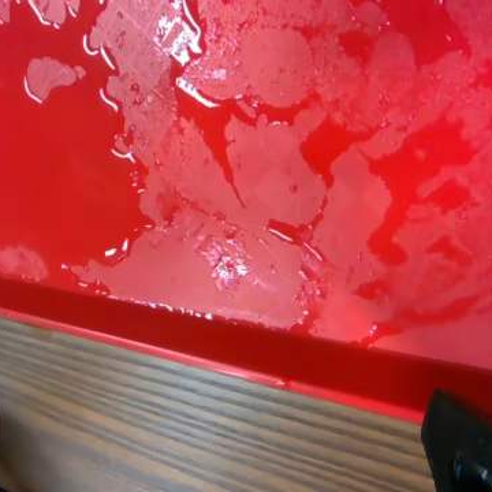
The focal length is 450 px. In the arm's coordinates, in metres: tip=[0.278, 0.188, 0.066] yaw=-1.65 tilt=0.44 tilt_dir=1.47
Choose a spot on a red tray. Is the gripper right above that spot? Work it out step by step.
Red tray: pixel (304, 196)
Spot straight below the gripper: (303, 264)
Error right in the image ~ -0.001 m
Error up in the image ~ 0.026 m
Image right, in the arm's axes = (cos(yaw), sin(yaw)) = (cos(-1.65), sin(-1.65)) = (-0.079, -0.997)
Image up, in the arm's axes = (-sin(yaw), cos(yaw)) = (0.997, -0.079)
Move = error right * image right + error up * image up = -0.001 * (-0.079, -0.997) + 0.026 * (0.997, -0.079) = (0.026, -0.001) m
New position = tip + move = (0.278, 0.188) + (0.026, -0.001) = (0.304, 0.187) m
Length of the move = sqrt(0.026**2 + (-0.001)**2) = 0.026 m
Lined up (within 0.02 m)? 0.026 >= 0.02, so no
